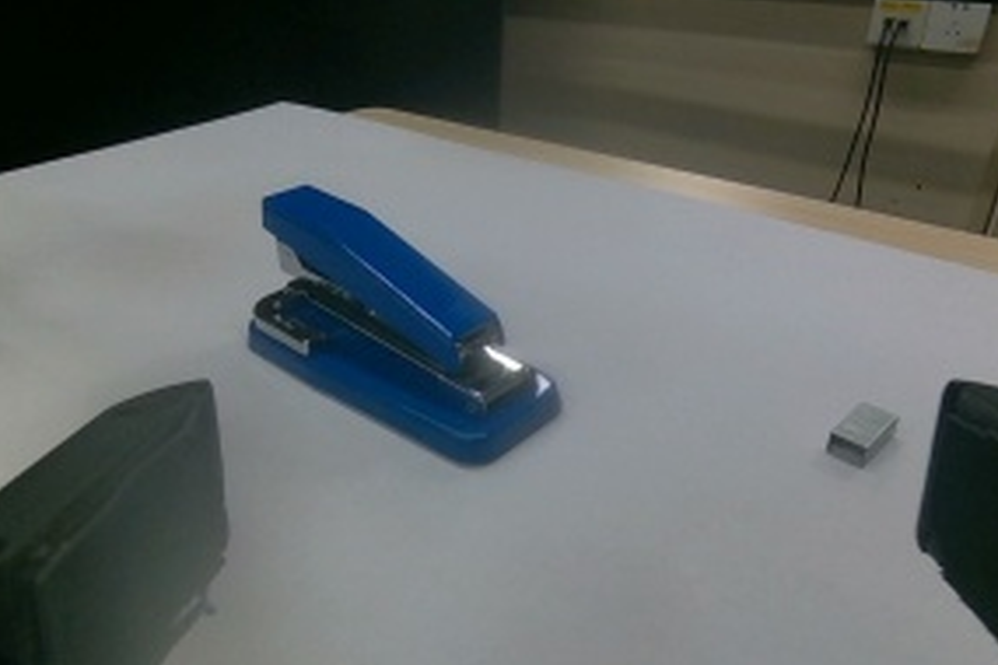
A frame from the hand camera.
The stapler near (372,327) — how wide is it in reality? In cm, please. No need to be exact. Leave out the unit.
6
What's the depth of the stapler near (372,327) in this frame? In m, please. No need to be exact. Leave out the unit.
0.28
